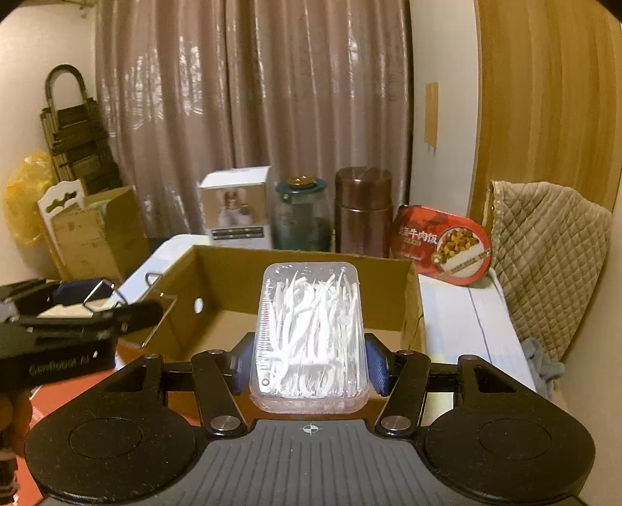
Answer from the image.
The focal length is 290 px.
In camera coordinates, the quilted chair at [544, 249] has a depth of 51 centimeters.
The camera is separated from the surface at [230, 101] by 124 centimeters.
Checking the surface at [75, 211] against the surface at [407, 162], the farther from the camera turns out to be the surface at [407, 162].
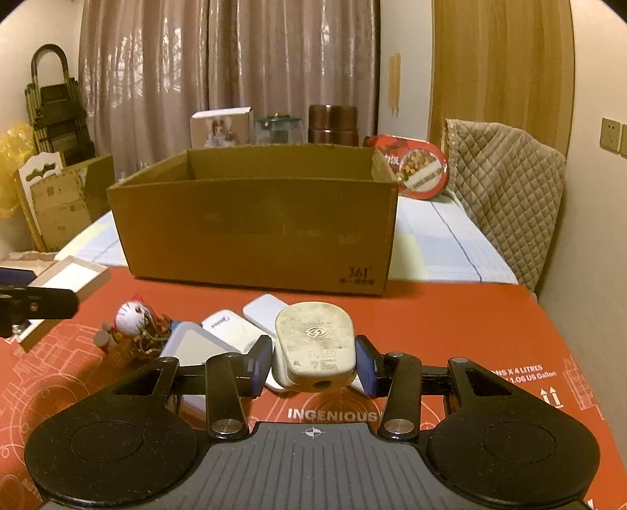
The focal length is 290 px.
In camera coordinates, the white fused plug at [314, 341] has a depth of 13 centimeters.
The camera is separated from the surface at [389, 154] by 60 centimeters.
Checking the surface at [450, 97] against the surface at [231, 52], the farther from the camera turns out to be the surface at [231, 52].
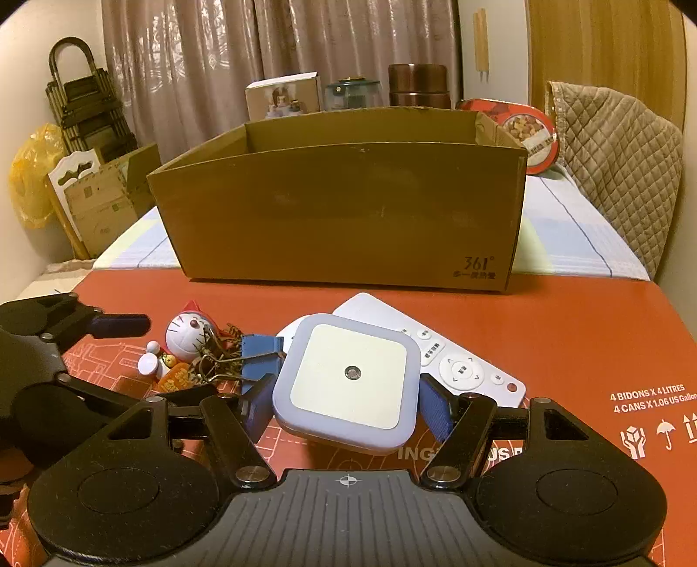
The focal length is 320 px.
In camera coordinates, the night light at [348, 379] has a depth of 13 centimeters.
The camera is separated from the surface at [249, 125] by 41 centimeters.
Checking the surface at [229, 138] against the surface at [320, 203], the farther from the camera turns out to be the surface at [229, 138].
